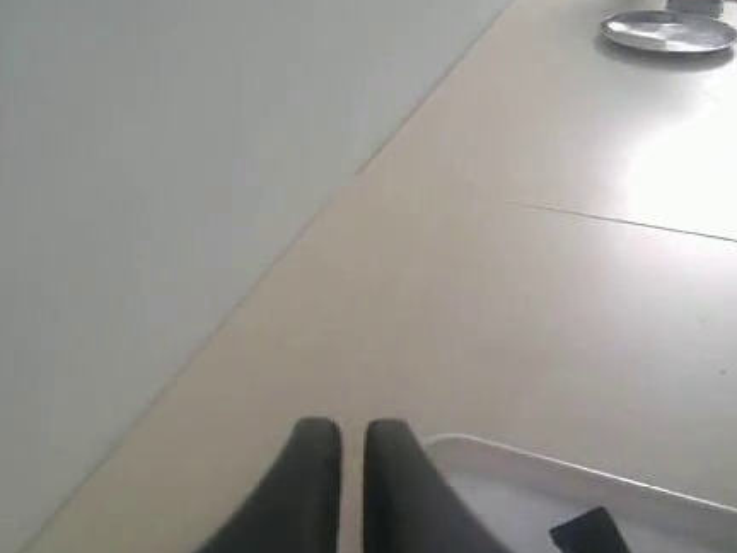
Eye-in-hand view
<question>i need the depth for the spot at pixel (81, 227)
Give it in centimetres.</question>
<answer>~48.8 cm</answer>
<question>Now determine: the spot at pixel (328, 328) or the spot at pixel (710, 21), which is farther from the camera?</question>
<answer>the spot at pixel (710, 21)</answer>
<question>Compute the depth of the spot at pixel (12, 58) in camera coordinates. Give it in centimetres.</question>
<answer>~41.8 cm</answer>
<question>What's the z-distance of the spot at pixel (609, 224) from the camera, in centimetres?</question>
<answer>~75.9 cm</answer>
<question>Depth-wise, which is further back, the spot at pixel (505, 499) or the spot at pixel (507, 335)?</question>
<answer>the spot at pixel (507, 335)</answer>
<question>In three-dimensional space, how far apart are the spot at pixel (505, 499) and the spot at pixel (609, 224), in centimetres?</question>
<answer>~33.9 cm</answer>
